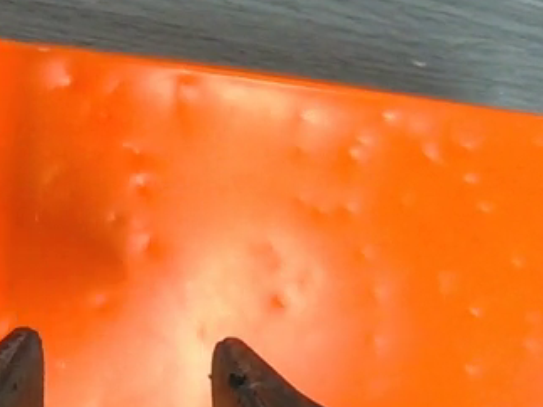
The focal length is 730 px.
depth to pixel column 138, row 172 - 16.2 cm
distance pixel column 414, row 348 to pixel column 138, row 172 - 8.9 cm
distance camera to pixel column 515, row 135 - 20.2 cm
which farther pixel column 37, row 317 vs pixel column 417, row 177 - pixel column 417, row 177
